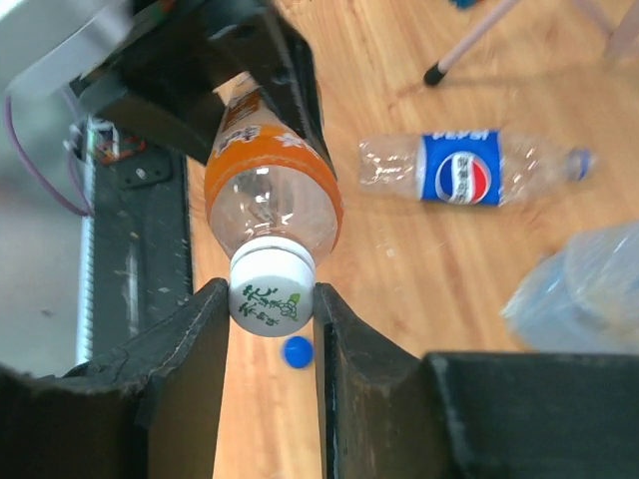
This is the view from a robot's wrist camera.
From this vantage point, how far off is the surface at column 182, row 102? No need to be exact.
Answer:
Estimated at 19 centimeters.
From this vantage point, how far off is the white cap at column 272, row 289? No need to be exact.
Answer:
Estimated at 13 centimeters.
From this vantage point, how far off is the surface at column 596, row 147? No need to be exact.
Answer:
Estimated at 46 centimeters.
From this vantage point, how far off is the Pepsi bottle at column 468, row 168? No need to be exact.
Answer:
Estimated at 43 centimeters.
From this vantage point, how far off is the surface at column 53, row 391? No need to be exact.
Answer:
Estimated at 4 centimeters.
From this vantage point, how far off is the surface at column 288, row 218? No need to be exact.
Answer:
Estimated at 16 centimeters.
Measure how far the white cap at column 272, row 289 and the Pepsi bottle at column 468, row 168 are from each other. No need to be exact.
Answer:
It comes to 35 centimeters.
